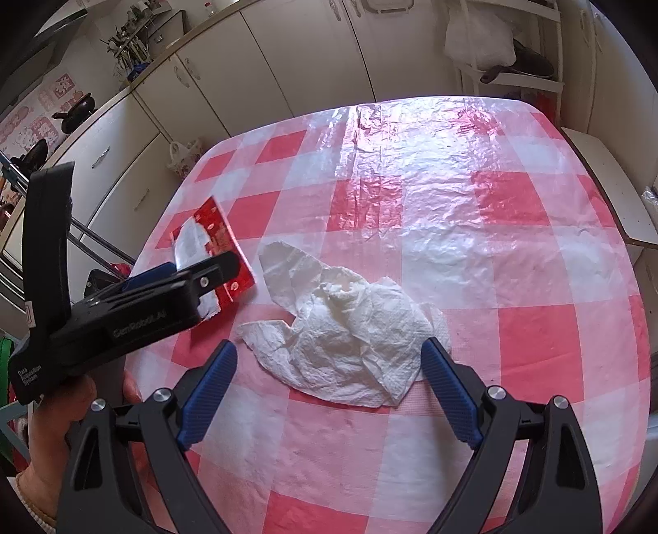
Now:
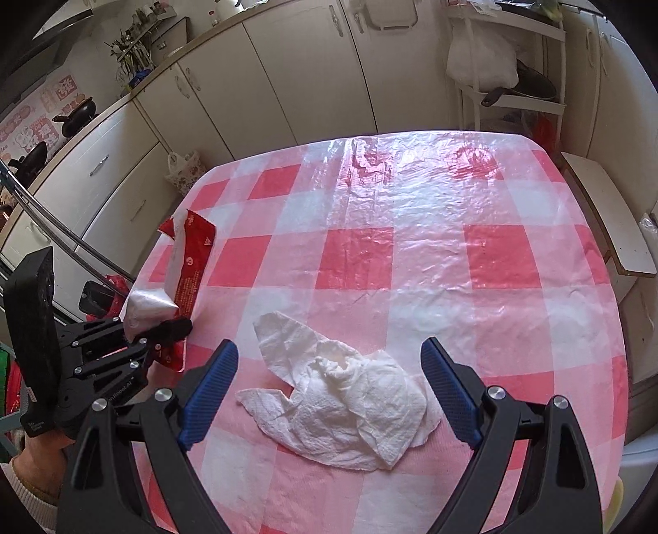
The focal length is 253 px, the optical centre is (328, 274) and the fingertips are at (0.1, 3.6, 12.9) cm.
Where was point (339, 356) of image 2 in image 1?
[344, 281]
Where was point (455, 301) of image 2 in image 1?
[468, 235]
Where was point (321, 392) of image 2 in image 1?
[324, 316]
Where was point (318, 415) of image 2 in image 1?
[319, 342]
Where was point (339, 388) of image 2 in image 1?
[343, 310]
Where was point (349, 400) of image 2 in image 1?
[352, 324]
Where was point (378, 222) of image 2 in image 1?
[386, 171]
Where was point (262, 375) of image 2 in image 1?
[265, 306]
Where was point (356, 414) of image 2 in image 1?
[360, 339]
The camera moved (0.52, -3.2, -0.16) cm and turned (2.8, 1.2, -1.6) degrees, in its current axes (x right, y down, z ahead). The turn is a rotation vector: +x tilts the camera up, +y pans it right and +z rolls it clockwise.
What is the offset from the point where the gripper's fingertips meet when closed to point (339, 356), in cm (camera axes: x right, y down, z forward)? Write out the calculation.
In image 1: (344, 281)
Lens distortion: small
With the camera's turn undone = (344, 281) rotated by (-2.8, -1.2, 1.6) degrees = (338, 294)
Parallax in y = 294 − 356 = -62 px
Pixels from centre = 294 − 274 = 20 px
Depth = (focal length × move down − pixels from centre × move ahead) / parallax = (253 × (-3.2) − 20 × (-0.16)) / (-62) = (-809.6 − (-3.2)) / (-62) = -806.4 / (-62) = 13.0 cm
Right of the camera ≈ 0.6 cm
Down from the camera ≈ 4.4 cm
From the fingertips = (right, down, depth) − fingertips = (0.6, 4.4, 13.0) − (0.1, 3.6, 12.9) = (0.5, 0.8, 0.1) cm
Would closing now pinch that exact spot? yes
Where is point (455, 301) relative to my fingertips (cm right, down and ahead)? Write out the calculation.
In image 1: (468, 235)
Lens distortion: too large to triangulate
Estimated depth ≈ 14.4 cm
Right of the camera ≈ 8.0 cm
Down from the camera ≈ 1.7 cm
From the fingertips = (right, down, depth) − fingertips = (8.0, 1.7, 14.4) − (0.1, 3.6, 12.9) = (7.9, -1.9, 1.5) cm
Would closing now pinch that exact spot? no
